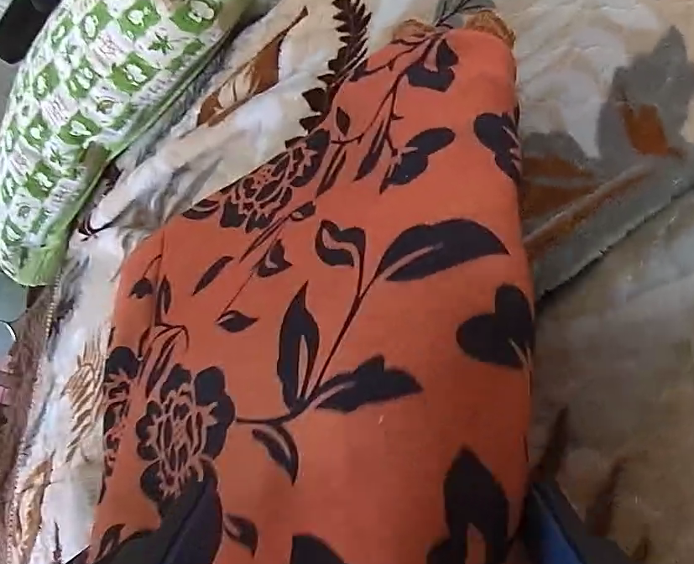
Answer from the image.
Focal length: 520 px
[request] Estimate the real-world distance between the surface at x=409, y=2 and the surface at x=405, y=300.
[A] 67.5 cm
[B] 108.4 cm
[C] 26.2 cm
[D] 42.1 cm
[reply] [C] 26.2 cm
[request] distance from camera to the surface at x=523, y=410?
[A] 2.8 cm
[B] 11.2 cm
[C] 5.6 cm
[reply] [B] 11.2 cm
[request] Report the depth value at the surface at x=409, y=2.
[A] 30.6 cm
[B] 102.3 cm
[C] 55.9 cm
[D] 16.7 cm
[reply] [A] 30.6 cm
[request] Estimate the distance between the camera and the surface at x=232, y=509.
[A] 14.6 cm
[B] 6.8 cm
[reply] [A] 14.6 cm
